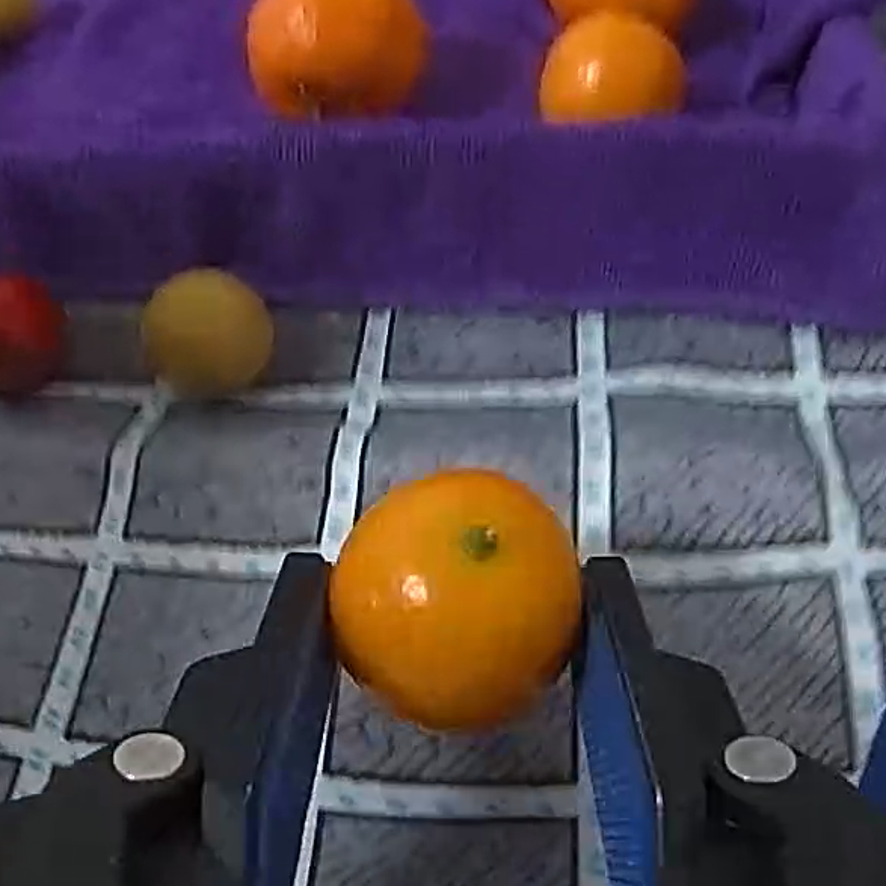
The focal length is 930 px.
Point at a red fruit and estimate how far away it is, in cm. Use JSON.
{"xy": [11, 332], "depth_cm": 17.2}
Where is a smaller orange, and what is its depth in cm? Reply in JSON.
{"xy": [456, 598], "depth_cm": 10.1}
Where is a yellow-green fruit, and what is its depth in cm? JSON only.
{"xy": [207, 328], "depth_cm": 16.8}
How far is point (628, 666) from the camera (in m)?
0.092
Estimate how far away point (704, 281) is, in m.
0.174
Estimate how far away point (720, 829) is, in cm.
7.2
